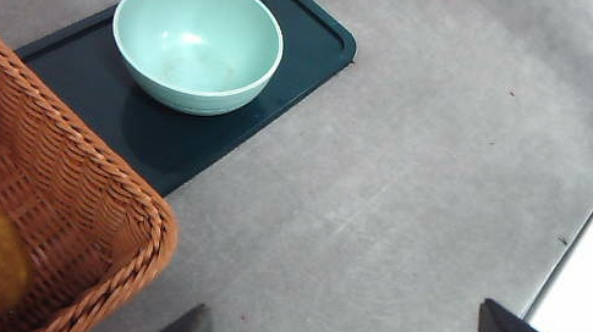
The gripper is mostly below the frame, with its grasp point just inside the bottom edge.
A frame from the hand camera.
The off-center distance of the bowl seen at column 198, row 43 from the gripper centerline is 13 centimetres to the left.
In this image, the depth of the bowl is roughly 47 centimetres.
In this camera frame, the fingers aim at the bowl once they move up.
